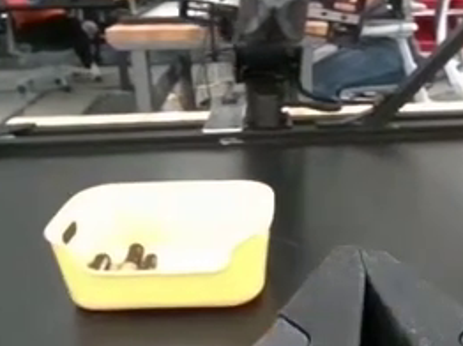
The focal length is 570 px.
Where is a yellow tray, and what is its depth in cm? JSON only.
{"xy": [163, 246], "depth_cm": 48.1}
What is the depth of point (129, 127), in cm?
81.2
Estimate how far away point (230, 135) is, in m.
0.764
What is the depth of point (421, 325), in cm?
7.3
